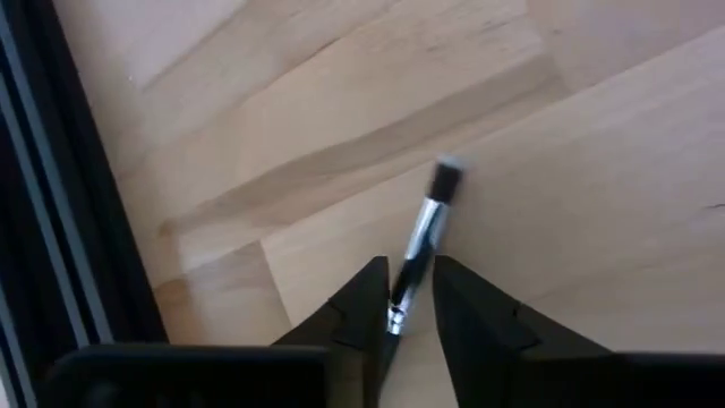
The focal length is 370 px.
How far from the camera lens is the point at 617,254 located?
0.088 metres

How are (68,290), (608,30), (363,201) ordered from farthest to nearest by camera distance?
(68,290) → (363,201) → (608,30)

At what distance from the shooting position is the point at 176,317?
0.465ft

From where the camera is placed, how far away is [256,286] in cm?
12.7

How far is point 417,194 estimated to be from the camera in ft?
0.342

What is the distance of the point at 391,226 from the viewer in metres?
0.108

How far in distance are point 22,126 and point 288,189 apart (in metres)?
0.119

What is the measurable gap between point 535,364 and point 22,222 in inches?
7.80

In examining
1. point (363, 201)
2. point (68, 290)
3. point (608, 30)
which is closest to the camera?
point (608, 30)

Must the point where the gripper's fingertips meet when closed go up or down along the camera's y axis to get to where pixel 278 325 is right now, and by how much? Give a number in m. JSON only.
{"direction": "down", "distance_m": 0.021}

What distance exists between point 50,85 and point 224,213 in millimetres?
96

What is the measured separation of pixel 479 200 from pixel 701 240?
0.161ft

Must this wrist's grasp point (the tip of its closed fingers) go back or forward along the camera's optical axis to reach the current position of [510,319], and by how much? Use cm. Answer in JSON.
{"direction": "back", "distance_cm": 4.3}

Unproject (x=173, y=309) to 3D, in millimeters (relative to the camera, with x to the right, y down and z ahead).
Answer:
(-75, 40, 142)

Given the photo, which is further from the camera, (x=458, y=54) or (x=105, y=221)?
(x=105, y=221)

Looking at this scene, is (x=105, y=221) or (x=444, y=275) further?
(x=105, y=221)

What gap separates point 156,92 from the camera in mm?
136

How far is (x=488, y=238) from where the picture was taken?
98mm

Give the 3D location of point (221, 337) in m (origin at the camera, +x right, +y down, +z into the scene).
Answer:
(-0.053, 0.048, 0.135)

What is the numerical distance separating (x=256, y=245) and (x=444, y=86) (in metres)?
0.079

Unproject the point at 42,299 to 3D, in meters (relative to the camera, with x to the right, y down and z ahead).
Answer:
(-0.136, 0.039, 0.153)

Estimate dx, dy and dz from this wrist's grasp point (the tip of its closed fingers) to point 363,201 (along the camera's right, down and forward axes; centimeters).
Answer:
(-1.1, -2.1, 0.1)

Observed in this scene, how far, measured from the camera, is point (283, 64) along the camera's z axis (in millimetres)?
116

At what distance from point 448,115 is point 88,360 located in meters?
0.090

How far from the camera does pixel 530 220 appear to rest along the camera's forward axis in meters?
0.094

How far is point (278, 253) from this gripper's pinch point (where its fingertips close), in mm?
42

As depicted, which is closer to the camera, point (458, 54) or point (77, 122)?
point (458, 54)
